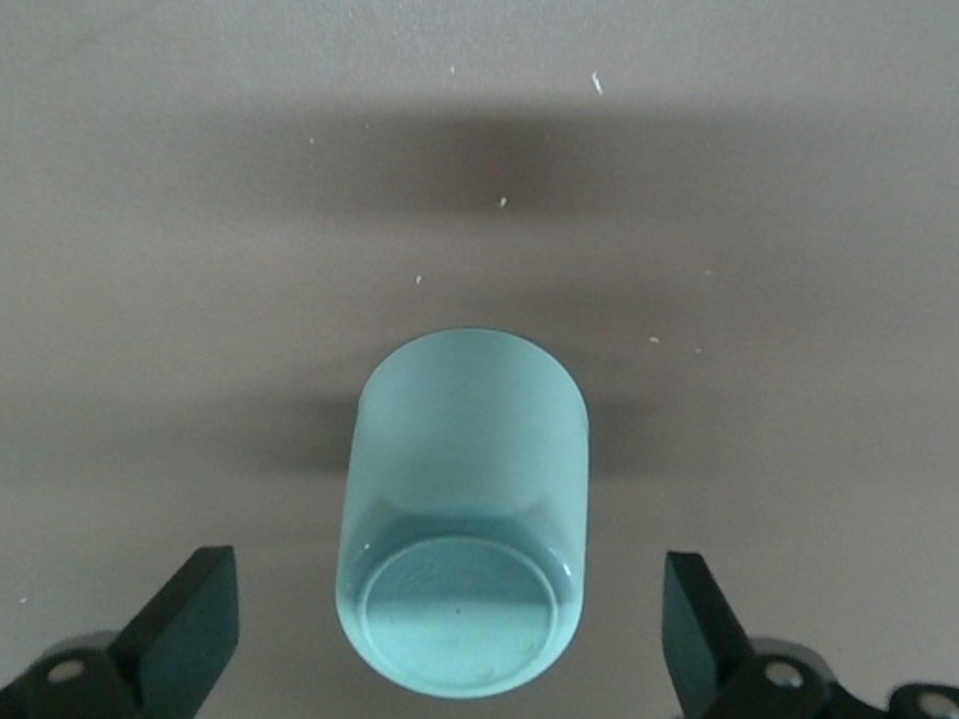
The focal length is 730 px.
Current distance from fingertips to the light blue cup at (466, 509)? Estimated at 1.7 cm.
